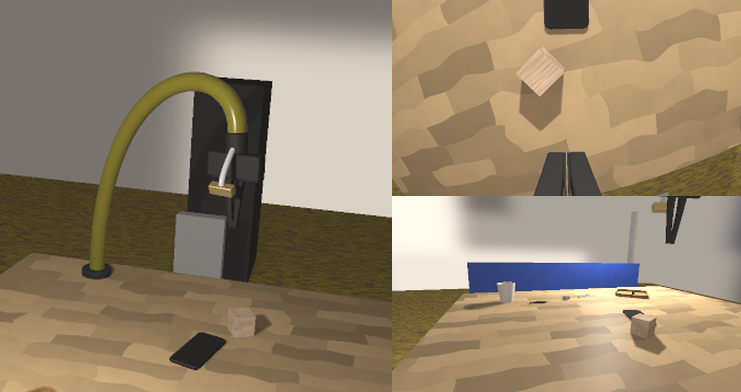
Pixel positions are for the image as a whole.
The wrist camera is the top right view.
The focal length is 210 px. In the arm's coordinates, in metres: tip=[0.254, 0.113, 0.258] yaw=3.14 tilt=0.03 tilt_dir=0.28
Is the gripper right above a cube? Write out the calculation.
Cube: pixel (540, 71)
Going straight down, the gripper lands at: (568, 69)
Offset right in the picture ≈ -0.043 m
Offset up in the picture ≈ 0.008 m
Picture right, in the arm's axes = (cos(yaw), sin(yaw)) = (cos(3.14), sin(3.14)) = (-1.000, 0.002)
Picture up, in the arm's axes = (-sin(yaw), cos(yaw)) = (-0.002, -1.000)
Move = offset right × picture right + offset up × picture up = -0.043 × (-1.000, 0.002) + 0.008 × (-0.002, -1.000) = (0.043, -0.008) m
Target = tip + move = (0.254, 0.113) + (0.043, -0.008) = (0.297, 0.105) m
Distance to move = √(0.043² + (-0.008)²) = 0.044 m
Lined up (within 0.02 m)? 0.044 ≥ 0.02, so no
